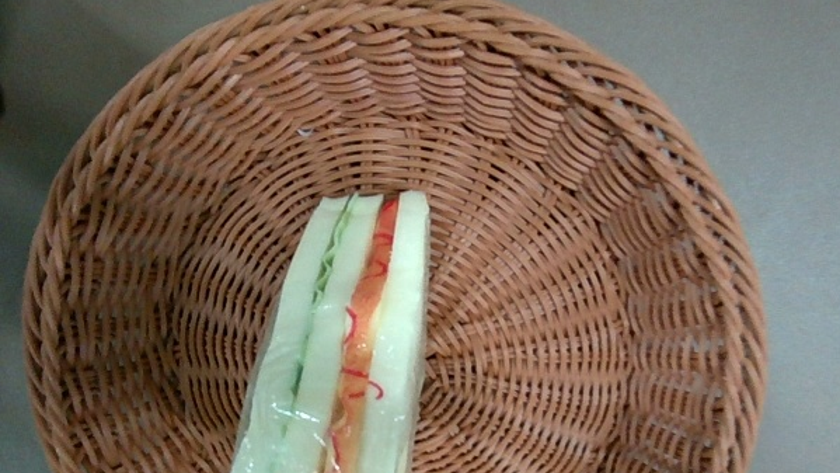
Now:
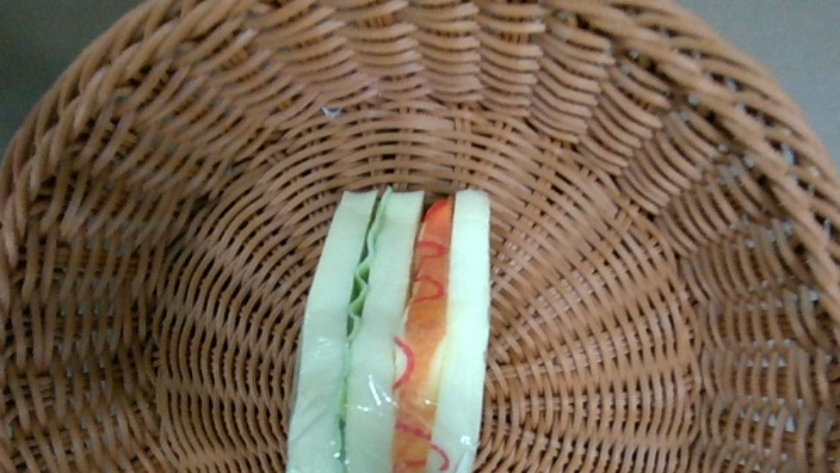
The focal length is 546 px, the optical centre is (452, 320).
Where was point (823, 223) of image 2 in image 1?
[693, 183]
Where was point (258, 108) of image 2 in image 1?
[246, 135]
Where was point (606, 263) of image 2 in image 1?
[539, 233]
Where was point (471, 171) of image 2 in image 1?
[423, 170]
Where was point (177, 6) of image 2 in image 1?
[178, 62]
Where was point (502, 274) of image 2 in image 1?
[455, 250]
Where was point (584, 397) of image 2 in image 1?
[533, 345]
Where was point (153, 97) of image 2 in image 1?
[163, 134]
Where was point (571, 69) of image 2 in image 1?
[489, 82]
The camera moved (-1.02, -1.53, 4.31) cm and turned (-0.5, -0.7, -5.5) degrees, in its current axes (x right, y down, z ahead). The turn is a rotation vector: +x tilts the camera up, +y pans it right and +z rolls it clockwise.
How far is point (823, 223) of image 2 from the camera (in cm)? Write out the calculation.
Same point in image 1: (693, 183)
Lens distortion: small
With the camera's turn undone = (693, 183) rotated by (0.5, 0.7, 5.5) degrees = (714, 201)
Disparity in x = 714 − 823 = -109 px
Pixels from centre = 714 − 452 = 262 px
Depth = (focal length × move right − pixels from centre × move ahead) / disparity = (546 × (-1.02) − 262 × 4.31) / (-109) = (-556.92 − 1129.22) / (-109) = -1686.14 / (-109) = 15.5 cm
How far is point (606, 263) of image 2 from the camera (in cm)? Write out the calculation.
Same point in image 1: (539, 233)
Lens distortion: small
With the camera's turn undone = (539, 233) rotated by (0.5, 0.7, 5.5) degrees = (554, 237)
Disparity in x = 554 − 606 = -52 px
Pixels from centre = 554 − 452 = 102 px
Depth = (focal length × move right − pixels from centre × move ahead) / disparity = (546 × (-1.02) − 102 × 4.31) / (-52) = (-556.92 − 439.62) / (-52) = -996.54 / (-52) = 19.2 cm
